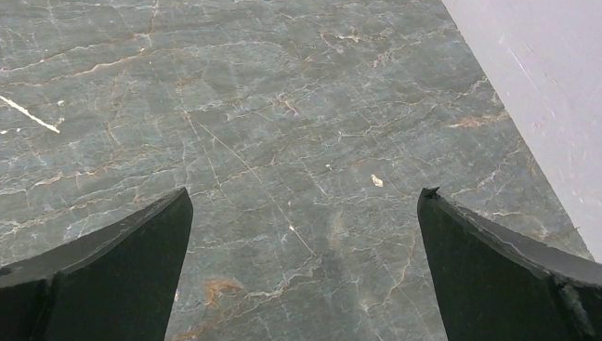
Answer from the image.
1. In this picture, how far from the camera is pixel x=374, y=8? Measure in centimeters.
That's 38.8 cm.
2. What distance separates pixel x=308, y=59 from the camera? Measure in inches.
I'd estimate 12.8 in.
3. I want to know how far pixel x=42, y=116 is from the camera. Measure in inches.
Close to 9.5 in.
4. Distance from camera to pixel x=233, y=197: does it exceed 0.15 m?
Yep
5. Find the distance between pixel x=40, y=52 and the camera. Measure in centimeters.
26.7 cm from the camera.
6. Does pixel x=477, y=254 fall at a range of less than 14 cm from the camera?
Yep
